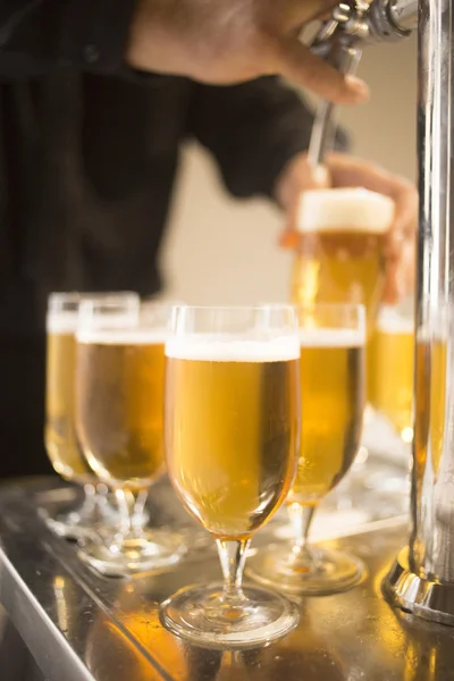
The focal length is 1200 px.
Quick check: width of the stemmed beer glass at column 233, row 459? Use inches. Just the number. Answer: 2.6
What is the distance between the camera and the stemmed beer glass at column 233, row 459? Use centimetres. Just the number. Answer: 62.5
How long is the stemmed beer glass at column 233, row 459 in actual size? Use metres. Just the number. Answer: 0.175
